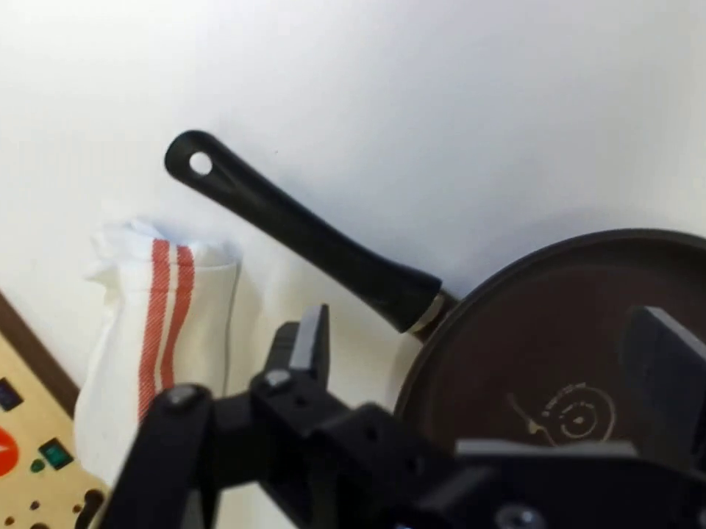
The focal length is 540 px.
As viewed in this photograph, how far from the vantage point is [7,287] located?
1.312ft

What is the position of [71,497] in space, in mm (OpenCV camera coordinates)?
(-203, 168, 398)

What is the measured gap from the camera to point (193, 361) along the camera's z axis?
390 millimetres

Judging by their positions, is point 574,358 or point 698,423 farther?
point 574,358

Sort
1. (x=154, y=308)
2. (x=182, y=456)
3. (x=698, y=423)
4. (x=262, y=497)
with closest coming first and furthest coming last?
(x=182, y=456) → (x=698, y=423) → (x=154, y=308) → (x=262, y=497)

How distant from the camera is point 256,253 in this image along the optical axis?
0.396m

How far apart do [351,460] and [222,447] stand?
33 mm

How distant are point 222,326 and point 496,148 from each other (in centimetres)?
23.6

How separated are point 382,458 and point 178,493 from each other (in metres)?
0.032

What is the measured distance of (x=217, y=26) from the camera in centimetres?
37.0

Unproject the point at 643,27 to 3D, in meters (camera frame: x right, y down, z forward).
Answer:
(0.201, -0.165, 0.367)

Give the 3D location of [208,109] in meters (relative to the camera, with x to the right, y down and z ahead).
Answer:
(-0.100, -0.108, 0.378)

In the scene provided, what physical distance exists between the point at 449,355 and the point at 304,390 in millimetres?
303

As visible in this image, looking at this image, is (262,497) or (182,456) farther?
(262,497)

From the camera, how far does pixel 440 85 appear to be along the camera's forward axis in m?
0.374

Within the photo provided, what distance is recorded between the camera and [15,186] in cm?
38.8

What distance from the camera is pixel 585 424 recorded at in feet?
1.365

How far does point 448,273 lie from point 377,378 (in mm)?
97

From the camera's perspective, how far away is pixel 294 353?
5.03 inches

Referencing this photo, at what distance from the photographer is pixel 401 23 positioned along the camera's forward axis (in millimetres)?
367

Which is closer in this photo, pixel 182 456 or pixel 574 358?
pixel 182 456

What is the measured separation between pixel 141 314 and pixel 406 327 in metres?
0.181

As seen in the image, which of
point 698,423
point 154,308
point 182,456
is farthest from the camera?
point 154,308
